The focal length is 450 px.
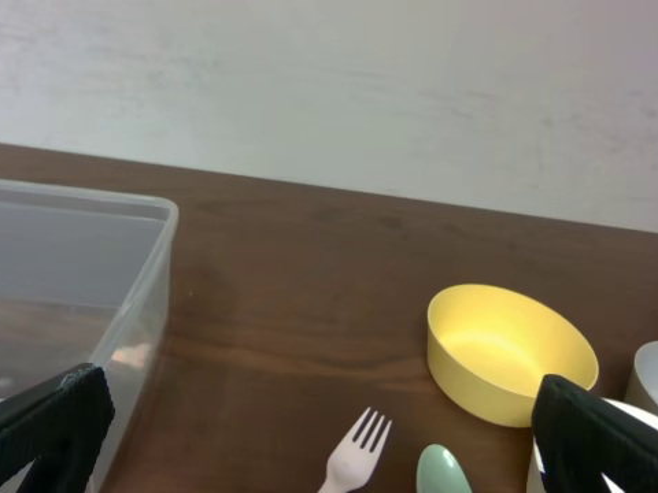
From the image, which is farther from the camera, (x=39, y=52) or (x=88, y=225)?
(x=39, y=52)

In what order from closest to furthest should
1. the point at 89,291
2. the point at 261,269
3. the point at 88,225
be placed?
the point at 88,225, the point at 89,291, the point at 261,269

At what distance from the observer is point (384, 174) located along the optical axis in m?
0.61

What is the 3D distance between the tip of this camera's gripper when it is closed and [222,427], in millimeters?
211

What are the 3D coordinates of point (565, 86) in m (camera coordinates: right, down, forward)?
(0.289, -0.195, 0.548)

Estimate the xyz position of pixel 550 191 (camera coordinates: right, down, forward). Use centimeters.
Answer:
(30.4, -7.6, 62.0)

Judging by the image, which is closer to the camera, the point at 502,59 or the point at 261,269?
the point at 261,269

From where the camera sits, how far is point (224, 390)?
30.3 cm

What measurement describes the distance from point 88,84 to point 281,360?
445 mm

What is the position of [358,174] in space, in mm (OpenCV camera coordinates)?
(40, -98, 607)

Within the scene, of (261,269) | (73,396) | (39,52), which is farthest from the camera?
(39,52)

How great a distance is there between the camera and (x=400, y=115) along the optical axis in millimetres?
565

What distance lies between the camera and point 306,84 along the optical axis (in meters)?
0.55

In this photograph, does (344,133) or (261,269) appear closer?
(261,269)

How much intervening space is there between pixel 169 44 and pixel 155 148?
0.14 meters

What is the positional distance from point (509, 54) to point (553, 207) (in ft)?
0.74

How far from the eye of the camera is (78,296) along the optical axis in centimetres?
34.4

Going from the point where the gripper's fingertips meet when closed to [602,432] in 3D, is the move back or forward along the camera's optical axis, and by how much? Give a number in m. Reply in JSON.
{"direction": "back", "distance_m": 0.023}

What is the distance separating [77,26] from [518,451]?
61.6 centimetres

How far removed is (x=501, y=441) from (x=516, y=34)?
1.464 ft

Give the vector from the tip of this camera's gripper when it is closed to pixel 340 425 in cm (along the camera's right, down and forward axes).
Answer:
(1.1, 8.4, 20.0)

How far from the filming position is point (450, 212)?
0.61 metres

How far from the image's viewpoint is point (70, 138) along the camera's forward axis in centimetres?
58.0

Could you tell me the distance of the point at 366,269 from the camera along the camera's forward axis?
1.513 ft

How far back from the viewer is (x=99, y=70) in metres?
0.54

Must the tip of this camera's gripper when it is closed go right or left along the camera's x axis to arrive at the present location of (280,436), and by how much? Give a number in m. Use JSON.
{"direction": "left", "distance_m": 0.028}

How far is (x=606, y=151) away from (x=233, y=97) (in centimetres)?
48.8
